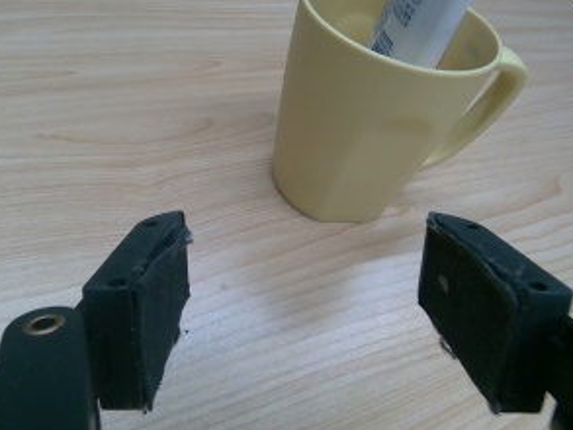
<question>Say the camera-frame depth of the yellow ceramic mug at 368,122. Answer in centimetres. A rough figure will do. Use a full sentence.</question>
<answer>In camera coordinates, the yellow ceramic mug at 368,122 has a depth of 17 centimetres.</answer>
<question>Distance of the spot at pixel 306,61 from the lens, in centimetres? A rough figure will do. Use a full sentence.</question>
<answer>The spot at pixel 306,61 is at a depth of 17 centimetres.</answer>
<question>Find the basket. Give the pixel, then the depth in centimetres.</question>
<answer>I'd need a view that shows the basket, and this one doesn't.</answer>
